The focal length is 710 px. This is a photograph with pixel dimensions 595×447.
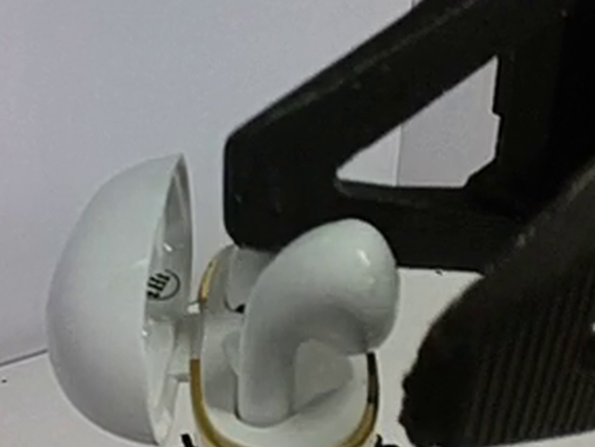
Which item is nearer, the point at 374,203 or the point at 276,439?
the point at 276,439

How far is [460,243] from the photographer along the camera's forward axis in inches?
4.85

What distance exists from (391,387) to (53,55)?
0.438 m

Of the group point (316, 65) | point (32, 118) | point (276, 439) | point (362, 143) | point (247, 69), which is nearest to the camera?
point (276, 439)

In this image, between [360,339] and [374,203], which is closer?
[360,339]

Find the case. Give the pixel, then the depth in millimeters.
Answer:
[117, 297], 76 millimeters

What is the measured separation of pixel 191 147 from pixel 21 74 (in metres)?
0.221

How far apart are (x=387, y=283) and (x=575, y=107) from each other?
6.6 cm

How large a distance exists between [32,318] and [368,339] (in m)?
0.665

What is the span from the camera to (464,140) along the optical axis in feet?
3.179

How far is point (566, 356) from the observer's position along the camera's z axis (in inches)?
2.48

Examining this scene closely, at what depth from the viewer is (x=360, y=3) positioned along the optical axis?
2.919 ft

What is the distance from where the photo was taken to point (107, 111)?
26.35 inches

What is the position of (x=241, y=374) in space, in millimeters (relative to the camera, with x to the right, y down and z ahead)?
(-6, 17, 77)

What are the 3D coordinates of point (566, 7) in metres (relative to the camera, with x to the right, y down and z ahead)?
(0.047, -0.036, 0.112)

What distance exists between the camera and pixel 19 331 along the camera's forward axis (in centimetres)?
67.5

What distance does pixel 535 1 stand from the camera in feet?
0.353

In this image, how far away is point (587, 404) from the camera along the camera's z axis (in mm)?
73
